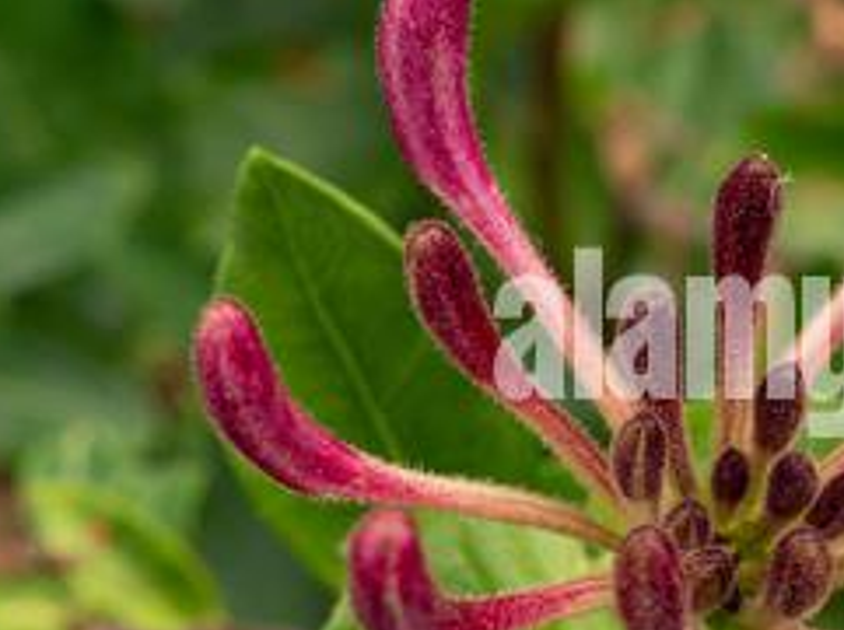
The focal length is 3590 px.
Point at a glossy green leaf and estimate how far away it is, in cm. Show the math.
Pixel: (351, 348)
Opposite edges: (250, 155), (439, 470)
Size in the image = sqrt((439 - 250)**2 + (470 - 155)**2) = 367 px
True size ~ 2.5 cm
Distance = focal length * true size / size in the image = 3590 * 2.5 / 367 = 24.5 cm
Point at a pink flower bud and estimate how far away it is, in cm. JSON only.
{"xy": [457, 141], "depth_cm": 21.5}
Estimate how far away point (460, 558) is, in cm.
23.1
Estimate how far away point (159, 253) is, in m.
0.35
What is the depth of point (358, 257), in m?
0.24
